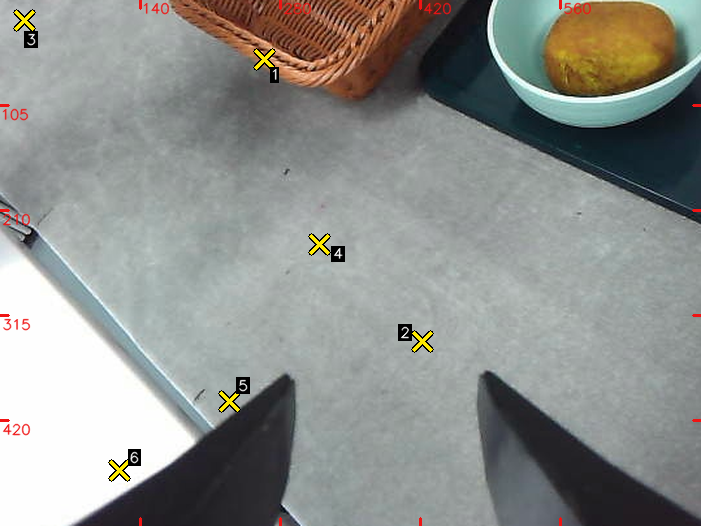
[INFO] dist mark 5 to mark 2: 4.8 inches
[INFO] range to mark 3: 23.9 inches
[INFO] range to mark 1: 14.5 inches
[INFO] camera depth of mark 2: 12.8 inches
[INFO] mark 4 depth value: 14.8 inches
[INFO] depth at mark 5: 14.0 inches
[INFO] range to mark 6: 14.3 inches
